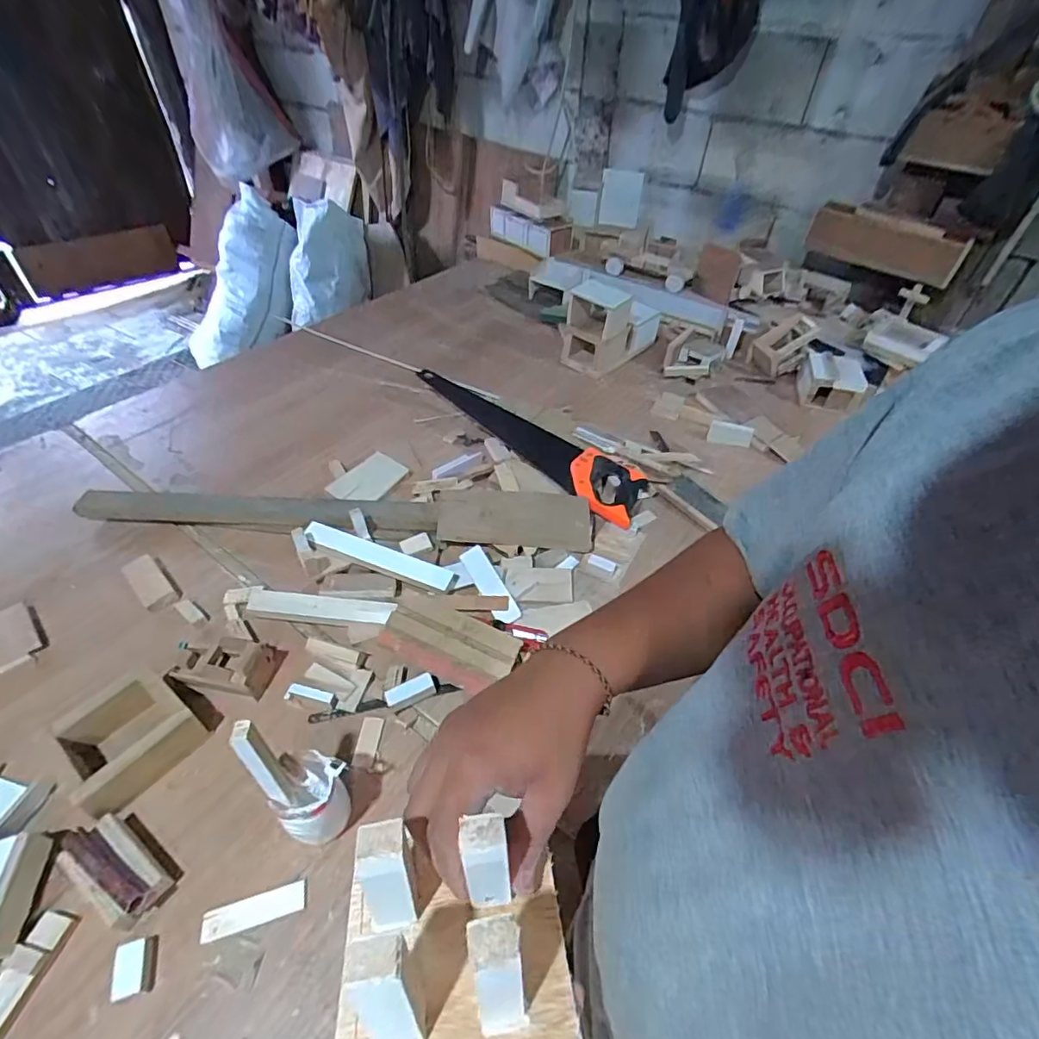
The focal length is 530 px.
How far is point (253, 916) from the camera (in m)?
0.50
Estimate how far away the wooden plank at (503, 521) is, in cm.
81.5
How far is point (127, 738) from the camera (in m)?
0.56
